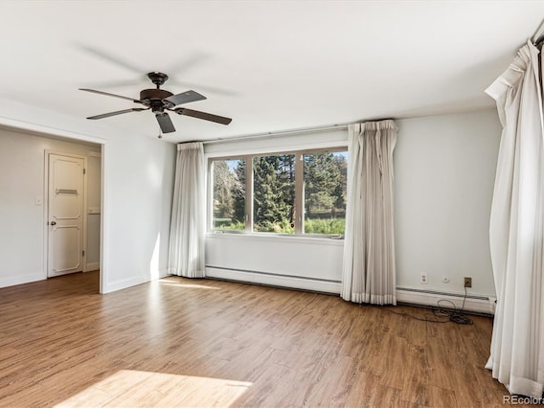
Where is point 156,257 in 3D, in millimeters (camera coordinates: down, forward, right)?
(898, 5307, -1957)

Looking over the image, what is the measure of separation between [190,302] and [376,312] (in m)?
2.31

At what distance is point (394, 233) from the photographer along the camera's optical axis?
4.13 m

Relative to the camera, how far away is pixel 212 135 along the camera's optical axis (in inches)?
198

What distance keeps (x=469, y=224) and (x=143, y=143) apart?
4.70 metres

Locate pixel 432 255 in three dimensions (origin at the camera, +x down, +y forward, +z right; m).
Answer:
(0.63, 4.04, 1.98)

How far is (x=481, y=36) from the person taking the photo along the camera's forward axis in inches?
85.9

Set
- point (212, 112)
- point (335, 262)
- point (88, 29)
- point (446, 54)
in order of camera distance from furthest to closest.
1. point (335, 262)
2. point (212, 112)
3. point (446, 54)
4. point (88, 29)

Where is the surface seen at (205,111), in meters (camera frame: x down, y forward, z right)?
(-1.10, 3.74, -0.79)

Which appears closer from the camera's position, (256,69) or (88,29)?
(88,29)

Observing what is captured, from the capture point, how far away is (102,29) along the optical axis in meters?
1.99

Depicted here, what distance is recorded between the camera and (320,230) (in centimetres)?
474

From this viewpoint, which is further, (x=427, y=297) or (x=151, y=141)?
(x=151, y=141)

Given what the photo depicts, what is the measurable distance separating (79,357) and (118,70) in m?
2.37

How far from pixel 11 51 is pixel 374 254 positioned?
4105mm

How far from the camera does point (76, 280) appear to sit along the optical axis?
518 centimetres

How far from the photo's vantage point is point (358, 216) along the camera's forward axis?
4.18 metres

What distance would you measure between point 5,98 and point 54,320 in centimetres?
243

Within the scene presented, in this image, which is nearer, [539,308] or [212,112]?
[539,308]

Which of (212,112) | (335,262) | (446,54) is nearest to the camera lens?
(446,54)

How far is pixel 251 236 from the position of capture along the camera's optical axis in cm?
512

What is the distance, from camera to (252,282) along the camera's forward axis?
5093 millimetres

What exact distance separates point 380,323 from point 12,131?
5823mm
